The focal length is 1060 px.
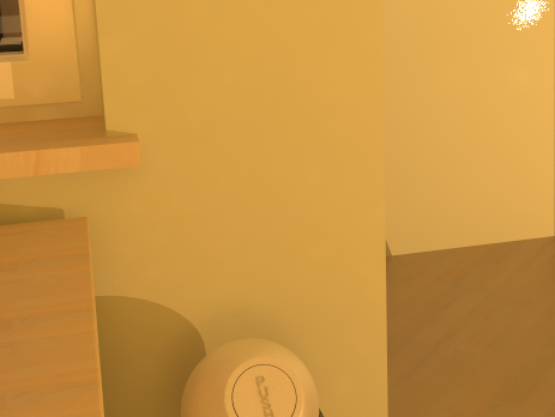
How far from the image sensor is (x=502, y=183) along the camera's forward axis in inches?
136

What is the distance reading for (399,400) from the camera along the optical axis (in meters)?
2.56

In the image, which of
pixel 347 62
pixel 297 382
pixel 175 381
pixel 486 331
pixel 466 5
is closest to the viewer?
pixel 297 382

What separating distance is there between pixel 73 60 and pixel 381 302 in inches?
26.8

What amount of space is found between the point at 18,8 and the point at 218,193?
17.6 inches

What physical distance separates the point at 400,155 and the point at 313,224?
1550mm

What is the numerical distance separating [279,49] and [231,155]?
19 centimetres

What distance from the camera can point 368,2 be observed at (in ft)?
5.70

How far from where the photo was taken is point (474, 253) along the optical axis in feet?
11.3

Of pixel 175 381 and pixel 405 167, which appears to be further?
pixel 405 167

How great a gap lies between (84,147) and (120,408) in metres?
0.48

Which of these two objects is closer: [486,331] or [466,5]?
[486,331]

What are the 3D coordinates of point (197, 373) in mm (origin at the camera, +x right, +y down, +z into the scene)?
(-121, 252, 1676)

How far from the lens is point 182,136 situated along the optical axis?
1750 millimetres

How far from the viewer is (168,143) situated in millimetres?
1750

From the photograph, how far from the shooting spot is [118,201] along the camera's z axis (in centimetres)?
176

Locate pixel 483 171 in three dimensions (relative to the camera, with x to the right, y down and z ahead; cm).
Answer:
(67, -12, 342)

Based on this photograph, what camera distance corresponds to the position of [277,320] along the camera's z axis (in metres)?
1.89

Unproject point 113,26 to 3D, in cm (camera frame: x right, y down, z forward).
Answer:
(-25, -28, 168)

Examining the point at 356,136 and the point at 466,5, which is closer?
the point at 356,136

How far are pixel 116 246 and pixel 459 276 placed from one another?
1693 mm

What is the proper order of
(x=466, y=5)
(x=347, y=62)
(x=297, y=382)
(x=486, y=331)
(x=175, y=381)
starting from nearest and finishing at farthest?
(x=297, y=382) → (x=347, y=62) → (x=175, y=381) → (x=486, y=331) → (x=466, y=5)

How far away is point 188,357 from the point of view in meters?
1.87
